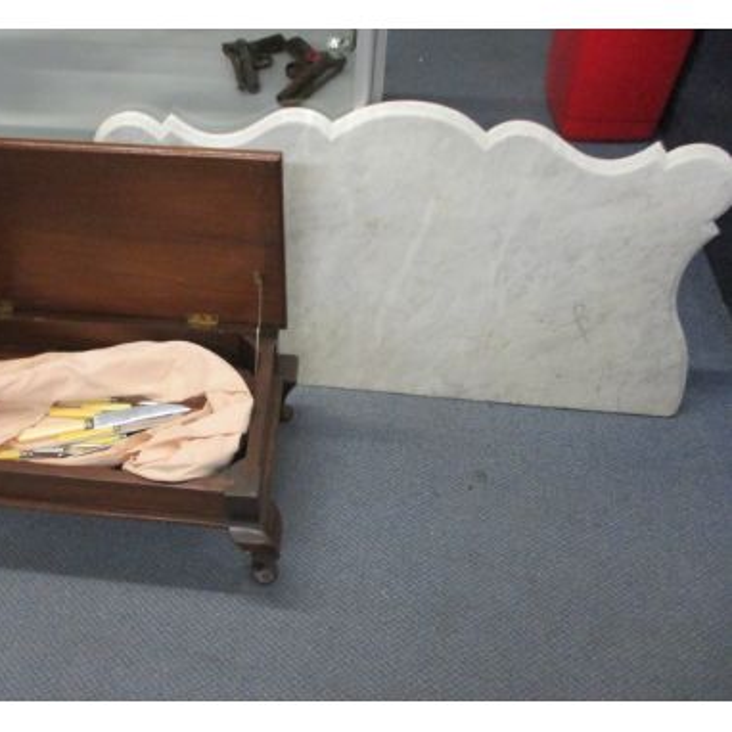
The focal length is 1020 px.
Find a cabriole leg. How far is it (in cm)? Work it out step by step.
Pixel: (261, 545)
Edge pixels: (263, 583), (271, 504)
Apparent size = sqrt((271 - 263)^2 + (583 - 504)^2) = 79 px
Physical size: about 10.5 cm
Depth = focal length * physical size / apparent size = 1020 * 10.5 / 79 = 135.6 cm
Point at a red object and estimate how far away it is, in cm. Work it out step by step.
Pixel: (612, 81)
Edge pixels: (549, 104), (686, 52)
Apparent size = sqrt((686 - 549)^2 + (104 - 52)^2) = 147 px
Physical size: about 28.4 cm
Depth = focal length * physical size / apparent size = 1020 * 28.4 / 147 = 197.1 cm
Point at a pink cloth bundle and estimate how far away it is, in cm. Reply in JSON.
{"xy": [89, 380], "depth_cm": 142.9}
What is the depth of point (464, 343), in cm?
157.0
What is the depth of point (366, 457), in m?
1.60
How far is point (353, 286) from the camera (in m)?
1.51
